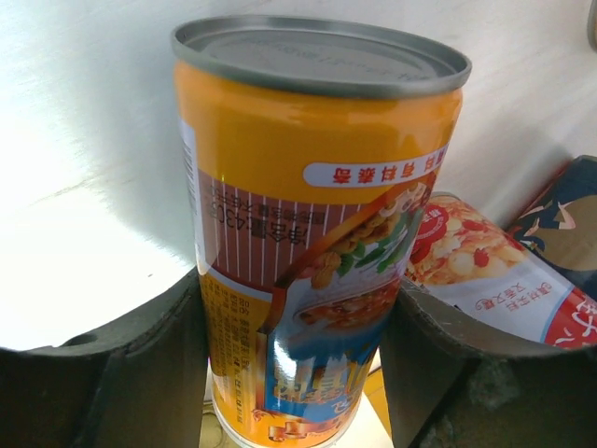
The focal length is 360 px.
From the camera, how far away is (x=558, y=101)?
183 mm

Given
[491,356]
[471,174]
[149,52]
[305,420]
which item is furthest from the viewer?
[471,174]

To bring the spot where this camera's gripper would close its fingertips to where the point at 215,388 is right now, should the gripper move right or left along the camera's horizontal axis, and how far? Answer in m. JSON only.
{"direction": "left", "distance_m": 0.028}

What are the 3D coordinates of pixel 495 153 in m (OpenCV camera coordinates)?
(0.101, -0.037, 0.187)

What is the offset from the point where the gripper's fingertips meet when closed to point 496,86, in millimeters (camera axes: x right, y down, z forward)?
(89, -80, 9)

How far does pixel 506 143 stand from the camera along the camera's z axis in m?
0.18

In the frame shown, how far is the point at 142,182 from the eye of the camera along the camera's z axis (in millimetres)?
118

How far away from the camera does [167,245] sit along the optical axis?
137 millimetres

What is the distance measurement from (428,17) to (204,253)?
111mm

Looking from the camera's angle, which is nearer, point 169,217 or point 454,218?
point 169,217

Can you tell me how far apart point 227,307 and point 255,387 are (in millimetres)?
32

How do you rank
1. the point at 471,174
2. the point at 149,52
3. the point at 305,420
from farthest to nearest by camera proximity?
the point at 471,174
the point at 305,420
the point at 149,52

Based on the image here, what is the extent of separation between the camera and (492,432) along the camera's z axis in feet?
0.20

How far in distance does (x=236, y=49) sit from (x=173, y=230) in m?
0.07

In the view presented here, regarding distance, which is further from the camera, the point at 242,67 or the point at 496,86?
the point at 496,86

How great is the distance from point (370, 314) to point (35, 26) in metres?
0.11

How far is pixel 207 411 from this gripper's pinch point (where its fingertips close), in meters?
0.12

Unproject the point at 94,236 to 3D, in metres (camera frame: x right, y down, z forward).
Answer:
(-0.070, 0.004, 0.123)

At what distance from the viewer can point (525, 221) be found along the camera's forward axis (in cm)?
21.0

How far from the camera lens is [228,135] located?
0.07 meters

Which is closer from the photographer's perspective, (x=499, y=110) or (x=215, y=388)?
(x=215, y=388)

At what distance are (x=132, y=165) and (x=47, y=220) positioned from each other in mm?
32

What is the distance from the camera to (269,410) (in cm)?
11.6

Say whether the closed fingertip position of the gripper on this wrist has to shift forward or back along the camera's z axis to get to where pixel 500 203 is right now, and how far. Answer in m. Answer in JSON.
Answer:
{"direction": "forward", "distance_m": 0.065}

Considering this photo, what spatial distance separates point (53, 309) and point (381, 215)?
12.6 centimetres

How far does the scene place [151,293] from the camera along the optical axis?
14.7cm

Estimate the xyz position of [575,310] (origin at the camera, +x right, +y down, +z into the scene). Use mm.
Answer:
(93, 29, 121)
